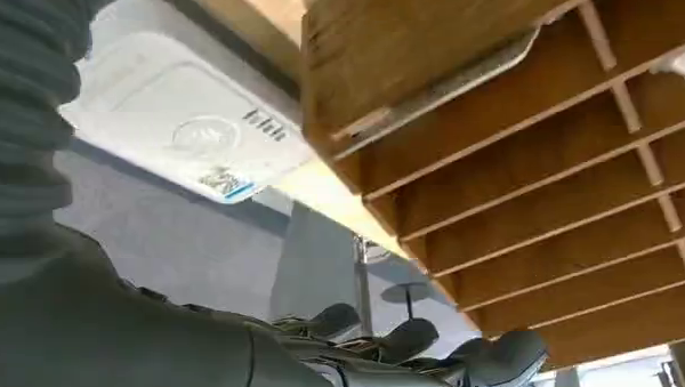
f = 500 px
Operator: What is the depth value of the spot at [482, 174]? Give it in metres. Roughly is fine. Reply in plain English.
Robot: Maybe 0.19 m.
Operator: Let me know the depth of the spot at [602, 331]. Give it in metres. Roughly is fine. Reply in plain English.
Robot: That's 0.22 m.
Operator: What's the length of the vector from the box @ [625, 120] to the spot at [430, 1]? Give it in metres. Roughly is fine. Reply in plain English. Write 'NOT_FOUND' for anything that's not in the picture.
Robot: My estimate is 0.08 m.
